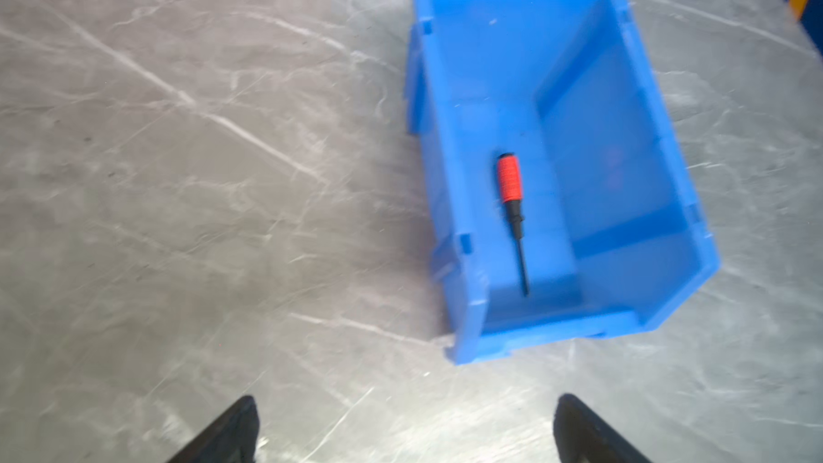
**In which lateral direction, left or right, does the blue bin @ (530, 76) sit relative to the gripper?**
right

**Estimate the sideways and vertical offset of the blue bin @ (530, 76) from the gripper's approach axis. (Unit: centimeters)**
right 11.7 centimeters, then up 8.6 centimeters

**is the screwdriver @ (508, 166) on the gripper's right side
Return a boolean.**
true

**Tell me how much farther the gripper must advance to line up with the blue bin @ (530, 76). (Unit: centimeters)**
26.3 centimeters

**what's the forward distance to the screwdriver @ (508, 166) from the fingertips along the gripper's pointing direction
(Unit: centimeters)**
21.9 centimeters

